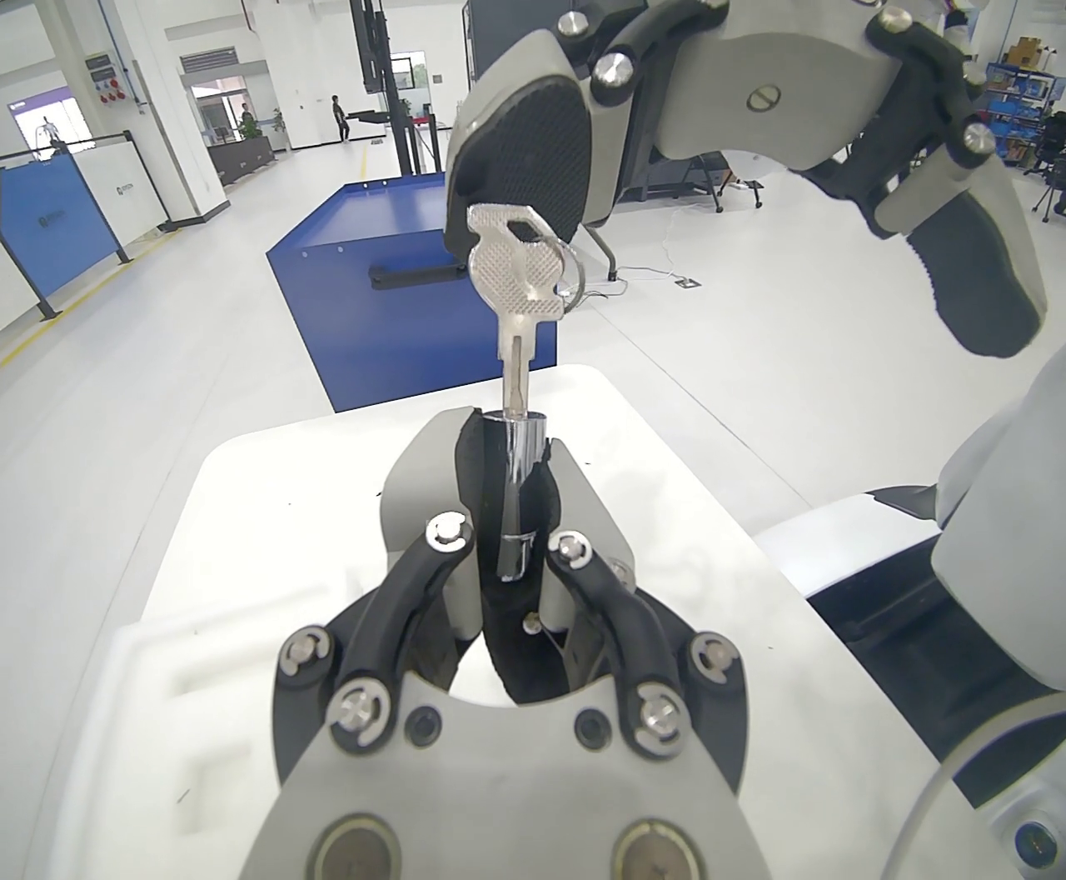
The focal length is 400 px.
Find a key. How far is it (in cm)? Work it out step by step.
Position in the image: (516, 276)
Edge pixels: (514, 206), (518, 418)
Size in the image = √((518 − 514)² + (418 − 206)²) = 212 px
Actual size ≈ 5.5 cm
Distance = focal length × actual size ÷ size in the image = 400 × 5.5 ÷ 212 = 10.4 cm
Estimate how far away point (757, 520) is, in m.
1.14
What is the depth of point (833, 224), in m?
3.11
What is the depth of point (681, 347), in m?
1.89
